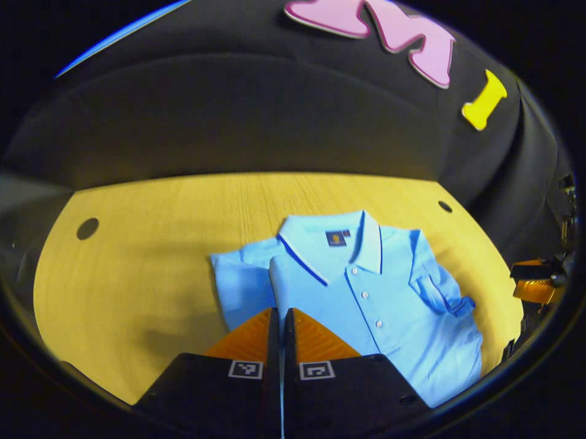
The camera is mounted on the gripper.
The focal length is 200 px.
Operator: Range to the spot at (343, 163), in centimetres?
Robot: 39.2 centimetres
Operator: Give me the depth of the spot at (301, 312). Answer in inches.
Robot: 5.1 inches
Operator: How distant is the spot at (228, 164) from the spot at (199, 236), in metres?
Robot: 0.160 metres
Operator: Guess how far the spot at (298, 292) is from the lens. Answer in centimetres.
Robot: 21.0 centimetres
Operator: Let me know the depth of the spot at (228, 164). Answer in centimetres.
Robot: 32.7 centimetres
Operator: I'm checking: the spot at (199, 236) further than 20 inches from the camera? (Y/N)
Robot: N
